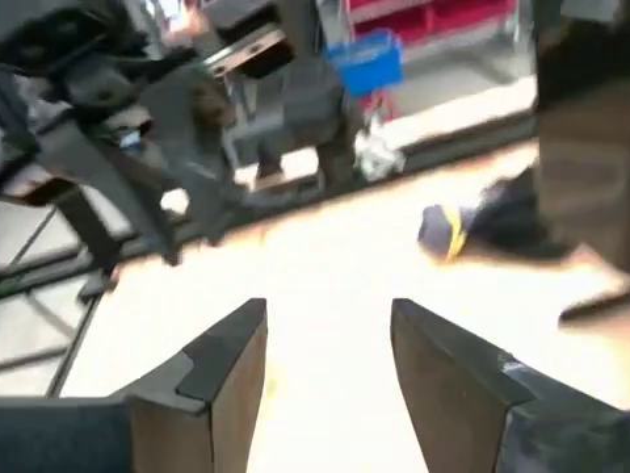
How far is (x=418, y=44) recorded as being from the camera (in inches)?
126.63

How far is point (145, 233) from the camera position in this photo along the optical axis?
0.650ft

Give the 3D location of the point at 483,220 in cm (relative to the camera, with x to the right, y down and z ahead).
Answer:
(16.3, -1.6, 42.1)

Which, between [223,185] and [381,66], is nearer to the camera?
[223,185]

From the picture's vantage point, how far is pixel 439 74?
313.4 centimetres

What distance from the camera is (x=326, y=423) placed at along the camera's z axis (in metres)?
0.333

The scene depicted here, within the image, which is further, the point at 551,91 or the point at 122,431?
the point at 551,91

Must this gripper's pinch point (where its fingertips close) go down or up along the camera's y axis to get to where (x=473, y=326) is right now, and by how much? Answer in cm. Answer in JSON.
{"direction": "down", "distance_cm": 5.8}

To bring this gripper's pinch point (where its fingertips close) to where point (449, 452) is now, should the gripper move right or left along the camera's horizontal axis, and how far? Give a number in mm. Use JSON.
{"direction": "right", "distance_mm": 20}

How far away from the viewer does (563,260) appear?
396mm

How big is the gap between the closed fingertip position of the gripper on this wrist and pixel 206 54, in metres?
0.155

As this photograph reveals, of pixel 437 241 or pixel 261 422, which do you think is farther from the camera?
pixel 437 241

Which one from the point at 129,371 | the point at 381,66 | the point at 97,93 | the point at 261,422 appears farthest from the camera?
the point at 381,66

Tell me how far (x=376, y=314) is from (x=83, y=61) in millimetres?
315

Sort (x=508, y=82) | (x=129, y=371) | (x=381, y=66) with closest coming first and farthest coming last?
(x=129, y=371) < (x=381, y=66) < (x=508, y=82)

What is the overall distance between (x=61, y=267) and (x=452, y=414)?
0.684m

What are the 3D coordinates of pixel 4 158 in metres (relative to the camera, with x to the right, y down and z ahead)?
(-0.152, -0.038, 0.197)

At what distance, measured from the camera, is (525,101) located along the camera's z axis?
2.067 ft

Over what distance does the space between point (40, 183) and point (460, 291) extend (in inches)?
13.67

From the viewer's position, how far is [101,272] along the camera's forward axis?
1.957 ft

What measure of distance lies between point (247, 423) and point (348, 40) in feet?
11.369

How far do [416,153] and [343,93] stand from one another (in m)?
0.138

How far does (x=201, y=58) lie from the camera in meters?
0.204

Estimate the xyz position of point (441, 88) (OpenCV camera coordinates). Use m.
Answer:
(0.858, -1.008, 2.942)

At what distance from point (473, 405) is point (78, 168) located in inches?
7.66

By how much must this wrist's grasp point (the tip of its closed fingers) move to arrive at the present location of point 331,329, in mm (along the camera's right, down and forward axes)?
(11, 70, 299)

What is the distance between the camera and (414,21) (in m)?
3.111
